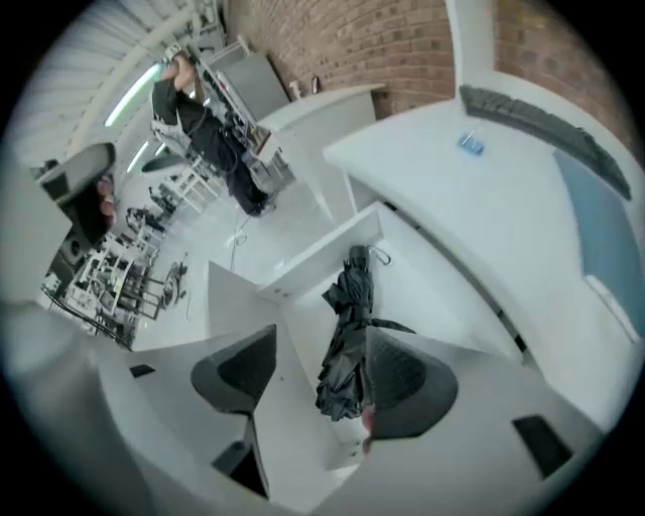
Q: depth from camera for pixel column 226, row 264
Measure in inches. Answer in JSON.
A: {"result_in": 54.4}
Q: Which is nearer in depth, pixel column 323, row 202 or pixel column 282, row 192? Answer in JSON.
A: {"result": "pixel column 323, row 202"}
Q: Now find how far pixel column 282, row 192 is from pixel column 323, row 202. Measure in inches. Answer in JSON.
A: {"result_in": 33.2}
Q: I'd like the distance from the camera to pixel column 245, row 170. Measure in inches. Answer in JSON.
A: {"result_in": 45.4}
